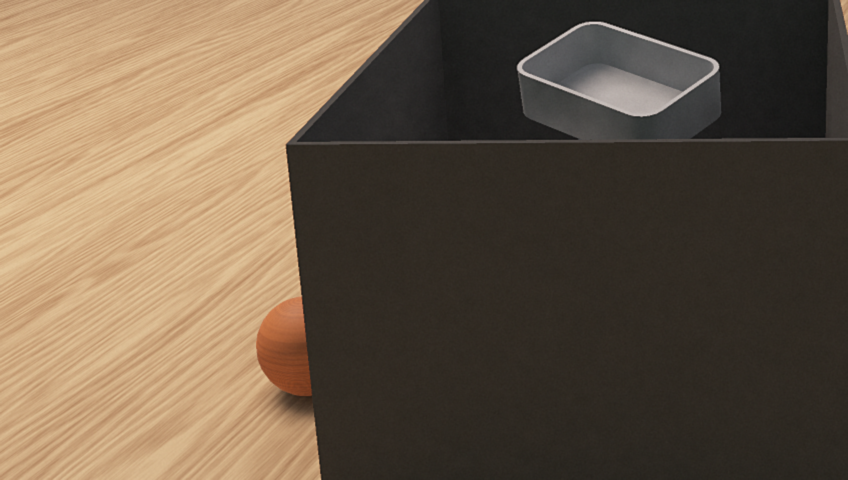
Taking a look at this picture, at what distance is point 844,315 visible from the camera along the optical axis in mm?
783

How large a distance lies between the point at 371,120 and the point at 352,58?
3.180ft

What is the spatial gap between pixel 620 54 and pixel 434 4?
17.0 cm

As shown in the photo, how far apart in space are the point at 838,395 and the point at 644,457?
110 millimetres

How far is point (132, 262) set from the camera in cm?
129.2

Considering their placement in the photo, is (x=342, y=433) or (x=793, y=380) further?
(x=342, y=433)

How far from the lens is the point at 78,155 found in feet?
5.27

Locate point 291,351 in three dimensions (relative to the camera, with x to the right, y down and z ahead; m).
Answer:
(-0.086, 0.072, 0.990)

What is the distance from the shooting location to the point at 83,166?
156.7cm

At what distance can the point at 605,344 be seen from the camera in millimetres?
816

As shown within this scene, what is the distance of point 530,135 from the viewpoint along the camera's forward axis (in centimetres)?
119.8

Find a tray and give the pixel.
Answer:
(620, 83)

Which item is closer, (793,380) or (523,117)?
(793,380)

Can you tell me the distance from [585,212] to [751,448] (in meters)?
0.16

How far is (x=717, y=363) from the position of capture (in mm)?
806

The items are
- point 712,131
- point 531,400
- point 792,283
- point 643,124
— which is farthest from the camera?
point 712,131

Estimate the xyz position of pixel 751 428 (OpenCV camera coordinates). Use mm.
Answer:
(175, 101, 816)

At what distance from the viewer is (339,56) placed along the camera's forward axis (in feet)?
6.38
